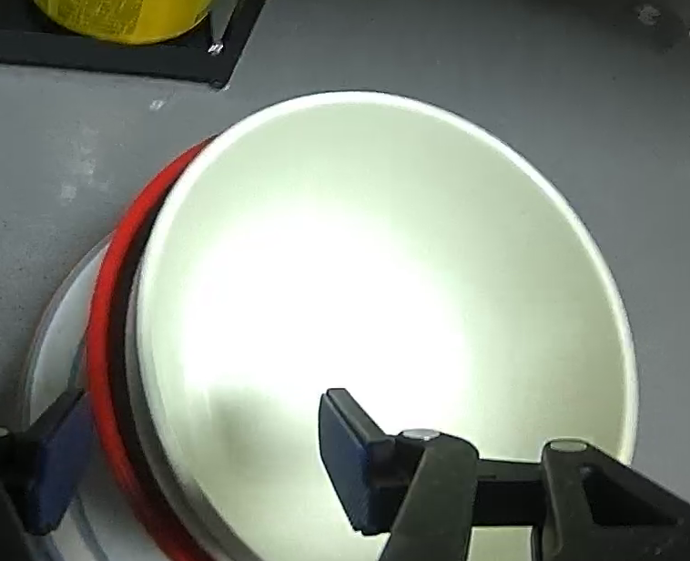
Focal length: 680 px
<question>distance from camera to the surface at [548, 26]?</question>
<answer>0.501 m.</answer>
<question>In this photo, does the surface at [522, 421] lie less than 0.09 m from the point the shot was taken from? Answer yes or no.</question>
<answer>No.</answer>
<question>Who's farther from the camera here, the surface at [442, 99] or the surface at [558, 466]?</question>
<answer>The surface at [442, 99].</answer>
